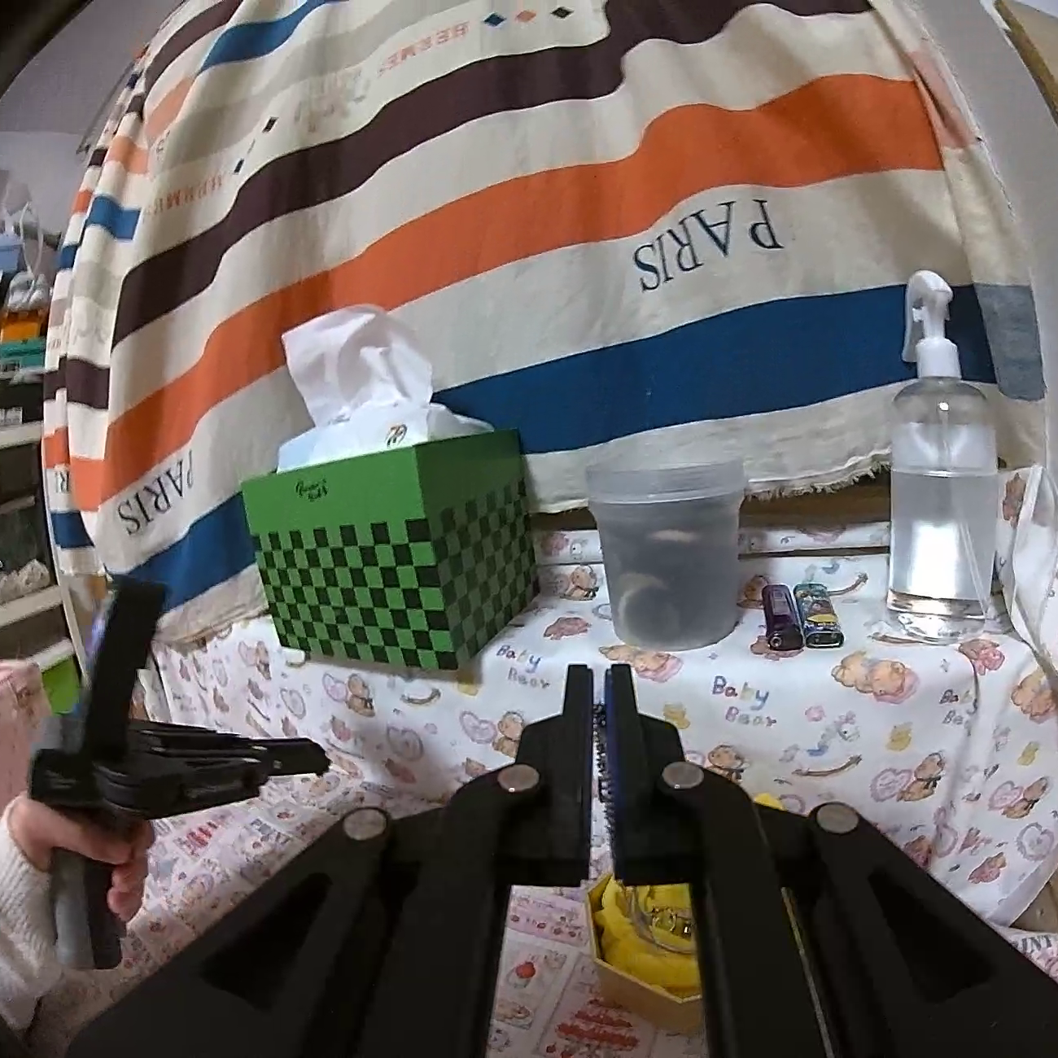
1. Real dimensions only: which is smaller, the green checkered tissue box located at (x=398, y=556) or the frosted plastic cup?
The frosted plastic cup
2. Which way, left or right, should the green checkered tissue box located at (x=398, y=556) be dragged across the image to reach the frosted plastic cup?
Right
